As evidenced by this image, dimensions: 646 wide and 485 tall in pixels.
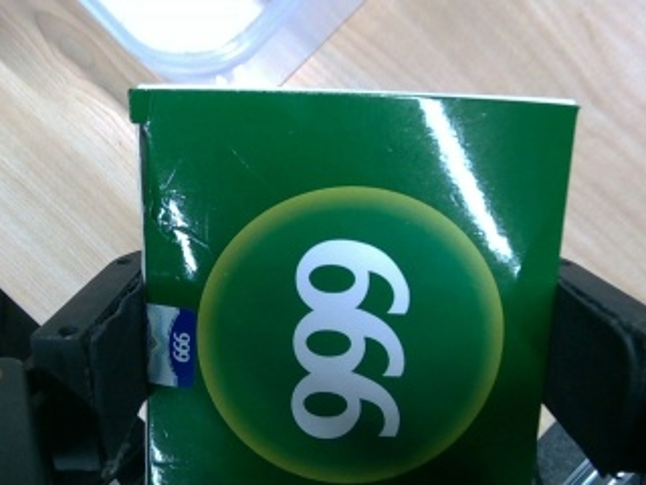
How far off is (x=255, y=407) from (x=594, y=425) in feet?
0.186

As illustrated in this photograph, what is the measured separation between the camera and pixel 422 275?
7.8 cm

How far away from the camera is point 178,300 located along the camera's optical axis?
7.9cm

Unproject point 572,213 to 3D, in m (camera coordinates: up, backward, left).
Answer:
(0.018, -0.276, -0.151)

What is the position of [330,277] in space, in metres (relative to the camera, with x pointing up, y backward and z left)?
(-0.006, -0.077, -0.001)

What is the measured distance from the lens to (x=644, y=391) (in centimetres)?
6.5

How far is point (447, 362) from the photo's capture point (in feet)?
0.264

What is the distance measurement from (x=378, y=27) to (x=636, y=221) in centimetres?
19.8

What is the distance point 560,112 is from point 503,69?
22.4 centimetres

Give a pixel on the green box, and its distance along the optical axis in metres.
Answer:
[354, 304], 0.078 metres

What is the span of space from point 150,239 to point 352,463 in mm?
56

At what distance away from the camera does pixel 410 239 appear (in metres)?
0.077

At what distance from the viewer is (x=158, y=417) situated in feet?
0.269

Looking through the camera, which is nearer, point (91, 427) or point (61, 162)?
point (91, 427)

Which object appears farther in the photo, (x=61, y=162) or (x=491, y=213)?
(x=61, y=162)

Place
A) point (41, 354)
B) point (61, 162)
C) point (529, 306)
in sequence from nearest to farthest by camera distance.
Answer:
1. point (41, 354)
2. point (529, 306)
3. point (61, 162)

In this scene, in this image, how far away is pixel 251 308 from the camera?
0.078 metres

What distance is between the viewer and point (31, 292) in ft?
0.800
